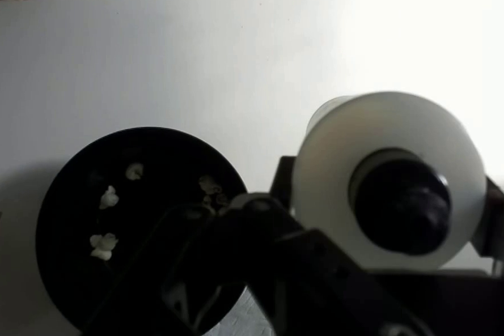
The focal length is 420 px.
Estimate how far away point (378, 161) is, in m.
0.123
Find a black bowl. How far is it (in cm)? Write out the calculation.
Position in the image: (174, 155)
Endpoints: (41, 274), (200, 140)
Size in pixels = sqrt((200 - 41)^2 + (274 - 140)^2) = 208 px
Physical size: about 17.0 cm
Depth = focal length * physical size / size in pixels = 420 * 17.0 / 208 = 34.3 cm
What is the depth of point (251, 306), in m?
0.390
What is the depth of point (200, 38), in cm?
40.7
